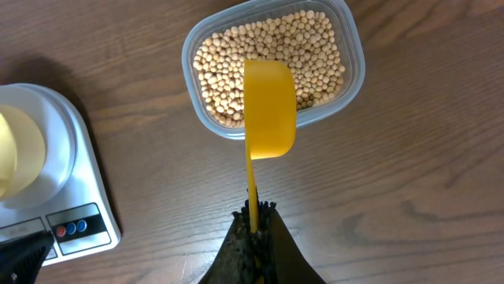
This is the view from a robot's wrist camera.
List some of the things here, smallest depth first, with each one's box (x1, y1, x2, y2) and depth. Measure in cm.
1. clear plastic container: [181, 0, 365, 140], 23.1 cm
2. yellow bowl: [0, 105, 46, 201], 24.6 cm
3. white kitchen scale: [0, 84, 120, 266], 30.1 cm

